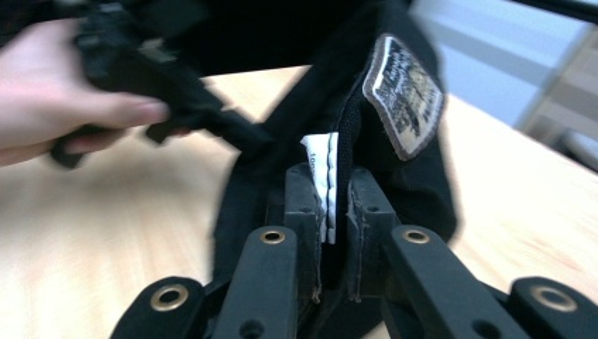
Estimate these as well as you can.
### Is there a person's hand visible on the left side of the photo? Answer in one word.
Yes

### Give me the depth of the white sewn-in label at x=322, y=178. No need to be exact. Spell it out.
nine centimetres

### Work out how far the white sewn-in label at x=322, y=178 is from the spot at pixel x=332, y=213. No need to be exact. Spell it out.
one centimetre

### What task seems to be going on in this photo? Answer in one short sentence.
A gripper is grasping a black fabric item at its small white tag.

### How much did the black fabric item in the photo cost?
Can't tell from the photo.

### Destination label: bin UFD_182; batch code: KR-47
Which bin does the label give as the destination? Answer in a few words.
UFD_182

